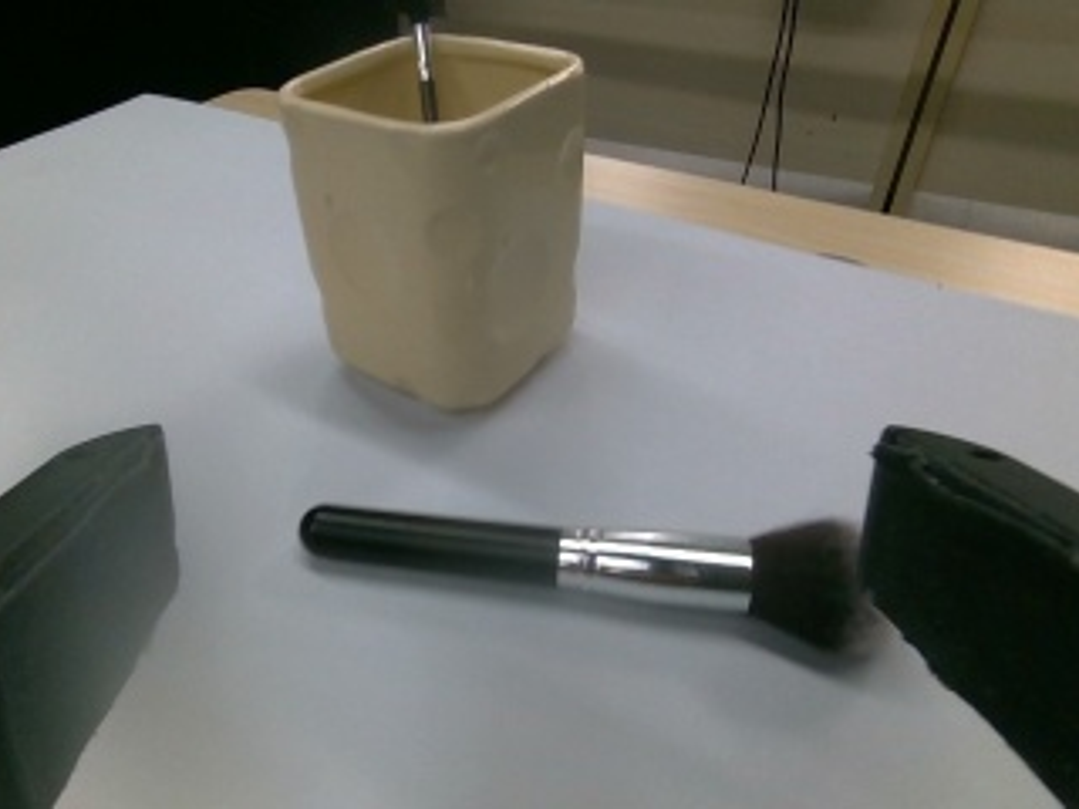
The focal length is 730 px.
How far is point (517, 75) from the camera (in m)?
0.255
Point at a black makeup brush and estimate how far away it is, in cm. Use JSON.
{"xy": [581, 554], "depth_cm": 20.0}
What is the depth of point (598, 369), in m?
0.284
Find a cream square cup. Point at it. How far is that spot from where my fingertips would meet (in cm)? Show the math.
Where the fingertips would meet: pixel (507, 458), depth: about 11.2 cm
Cream square cup: pixel (446, 217), depth: about 21.2 cm
Ahead = object depth - fingertip depth = 21.2 - 11.2 = 10.0 cm
Right of the fingertips: about -1.0 cm
Down from the fingertips: about -6.3 cm
Total distance = sqrt(ahead^2 + right^2 + down^2) = sqrt(10.0^2 + (-1.0)^2 + (-6.3)^2) = 11.9 cm
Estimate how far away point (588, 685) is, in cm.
18.7
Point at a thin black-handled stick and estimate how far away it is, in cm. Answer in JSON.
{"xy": [423, 65], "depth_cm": 26.2}
